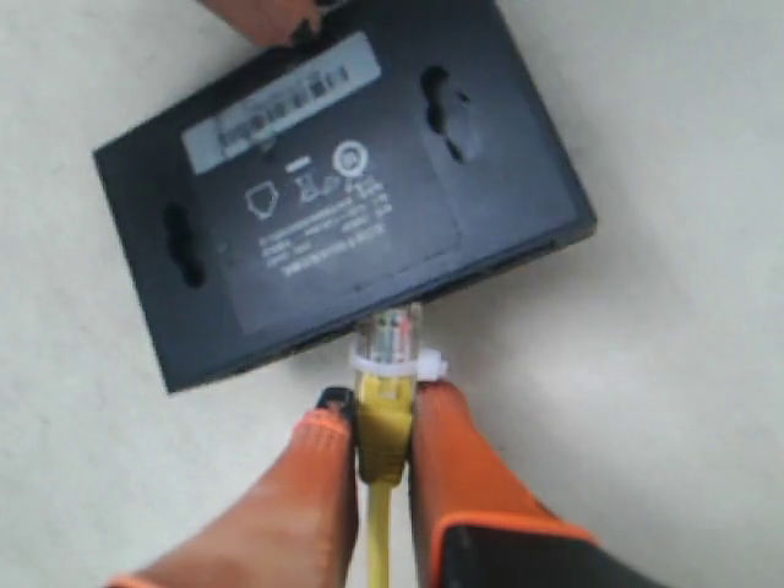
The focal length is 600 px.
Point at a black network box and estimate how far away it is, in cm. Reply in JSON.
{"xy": [376, 165], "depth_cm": 10.2}
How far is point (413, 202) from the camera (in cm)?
10.1
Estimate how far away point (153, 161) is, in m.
0.116
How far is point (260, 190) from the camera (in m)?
0.109
